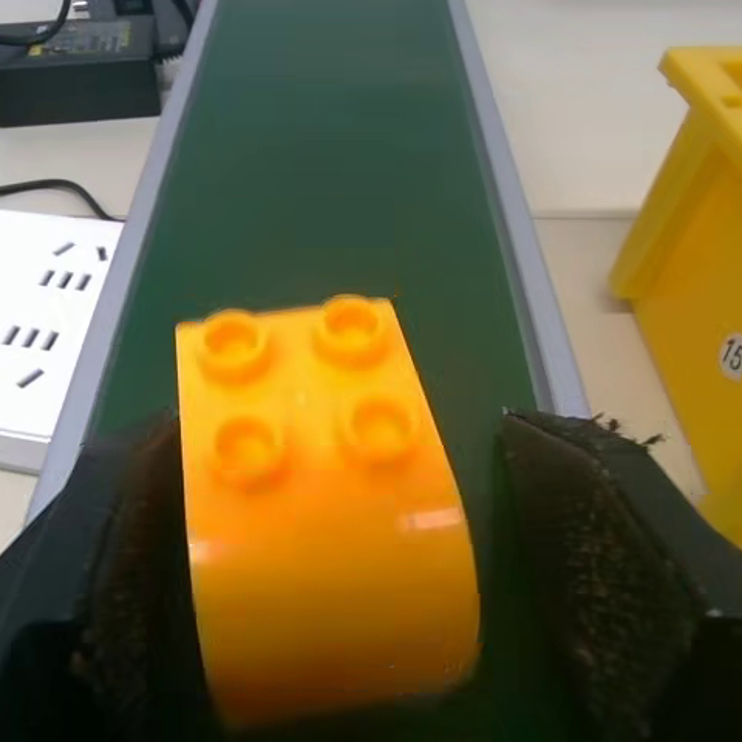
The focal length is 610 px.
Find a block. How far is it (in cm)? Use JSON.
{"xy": [317, 493], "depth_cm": 7.4}
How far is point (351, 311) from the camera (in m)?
0.087
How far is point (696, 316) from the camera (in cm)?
17.3
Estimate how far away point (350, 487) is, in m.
0.074
